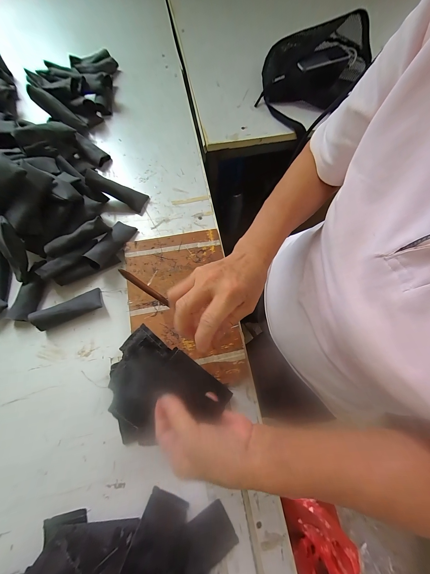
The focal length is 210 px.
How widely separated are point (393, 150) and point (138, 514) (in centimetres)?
50.6

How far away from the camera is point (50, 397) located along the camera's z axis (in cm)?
32.4

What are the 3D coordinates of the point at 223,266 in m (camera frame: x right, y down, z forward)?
(0.009, -0.021, 0.217)

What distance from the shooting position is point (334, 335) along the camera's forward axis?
0.252 m

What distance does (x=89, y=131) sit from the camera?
456mm

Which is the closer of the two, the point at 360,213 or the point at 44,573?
the point at 360,213

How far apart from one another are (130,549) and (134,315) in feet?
0.978

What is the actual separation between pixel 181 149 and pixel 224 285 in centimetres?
40.9

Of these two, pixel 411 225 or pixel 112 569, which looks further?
pixel 112 569

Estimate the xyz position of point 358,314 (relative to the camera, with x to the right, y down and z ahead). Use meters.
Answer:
(0.143, 0.027, 0.206)

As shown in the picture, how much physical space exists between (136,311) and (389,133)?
14.65 inches

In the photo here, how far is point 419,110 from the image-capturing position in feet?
0.505

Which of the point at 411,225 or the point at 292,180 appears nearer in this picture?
the point at 411,225

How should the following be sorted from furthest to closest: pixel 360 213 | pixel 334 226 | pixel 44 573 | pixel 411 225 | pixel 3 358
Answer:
1. pixel 3 358
2. pixel 44 573
3. pixel 334 226
4. pixel 360 213
5. pixel 411 225

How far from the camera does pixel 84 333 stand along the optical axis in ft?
1.155

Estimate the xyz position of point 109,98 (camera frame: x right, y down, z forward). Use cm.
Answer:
(-23.7, -42.4, 46.4)

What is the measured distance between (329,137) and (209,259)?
236mm

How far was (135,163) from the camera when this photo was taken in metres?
0.444

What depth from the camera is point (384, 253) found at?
179 millimetres

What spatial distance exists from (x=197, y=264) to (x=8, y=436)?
1.282ft

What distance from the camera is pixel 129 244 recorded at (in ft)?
1.262

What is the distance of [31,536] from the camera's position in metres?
0.275

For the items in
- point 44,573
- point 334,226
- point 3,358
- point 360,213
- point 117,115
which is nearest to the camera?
point 360,213
